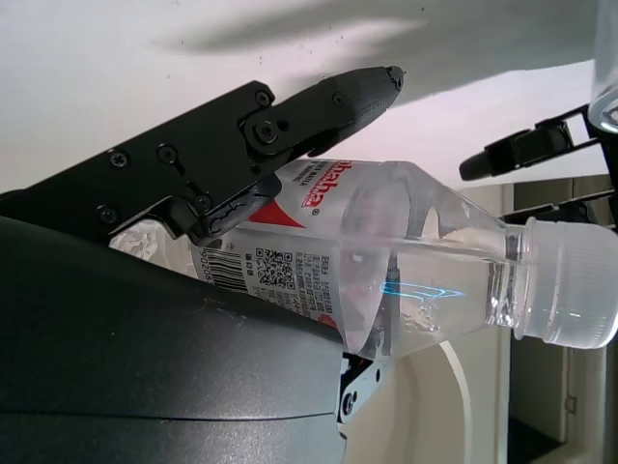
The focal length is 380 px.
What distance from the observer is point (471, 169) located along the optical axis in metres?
0.301

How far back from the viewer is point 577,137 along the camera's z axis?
24.7cm

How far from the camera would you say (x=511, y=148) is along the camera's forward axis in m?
0.270

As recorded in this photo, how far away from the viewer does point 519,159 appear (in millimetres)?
268
